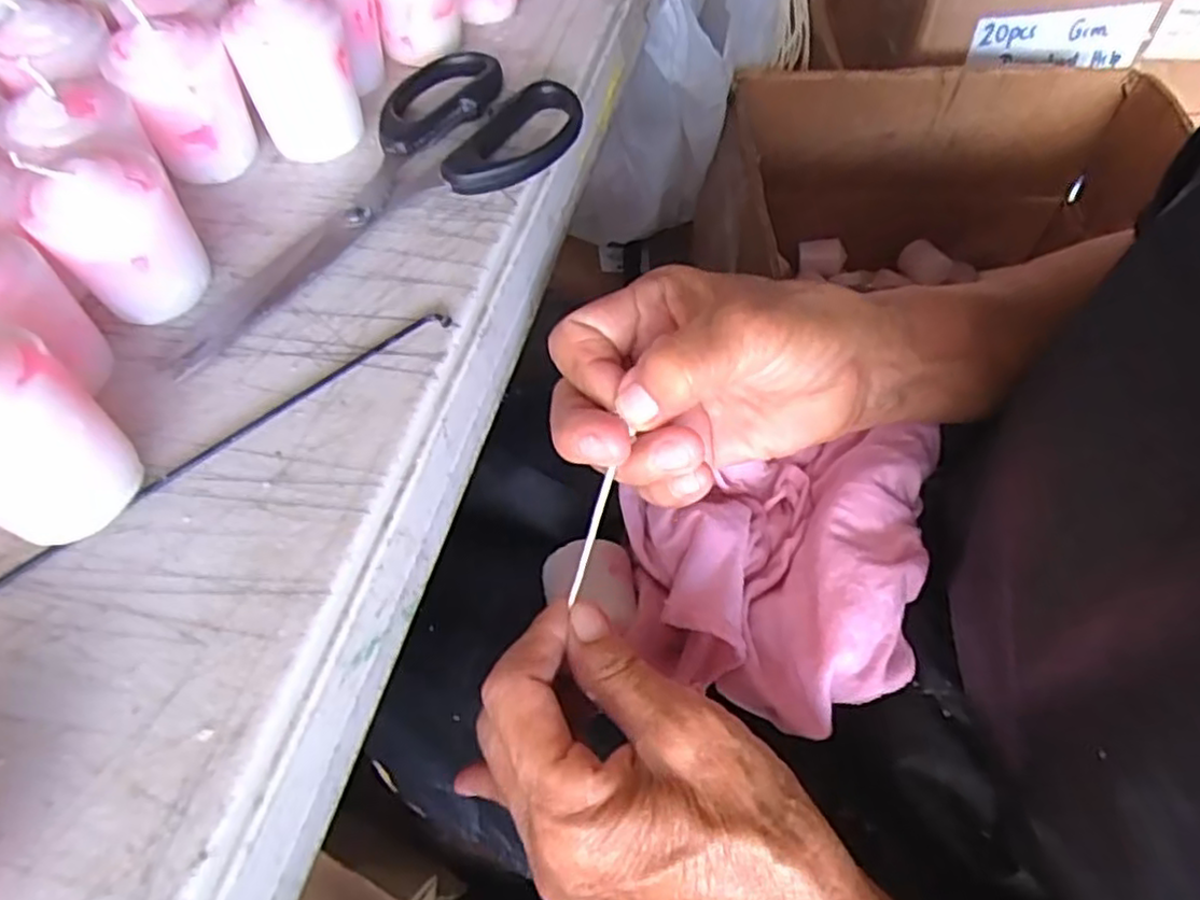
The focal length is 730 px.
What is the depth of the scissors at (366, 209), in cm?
25.5
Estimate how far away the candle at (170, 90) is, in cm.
25.6
